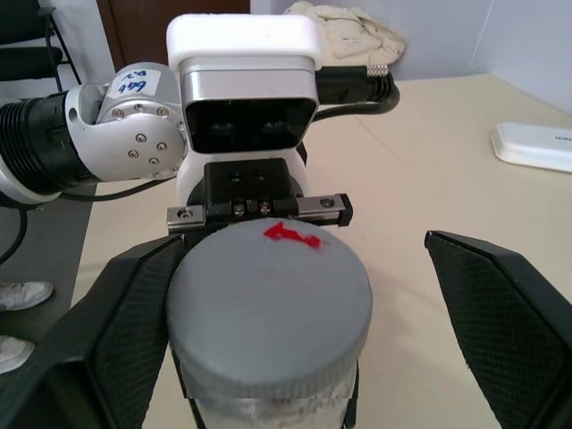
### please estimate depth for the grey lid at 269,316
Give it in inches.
3.0 inches.

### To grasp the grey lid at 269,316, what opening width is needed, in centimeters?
4.7 centimeters.

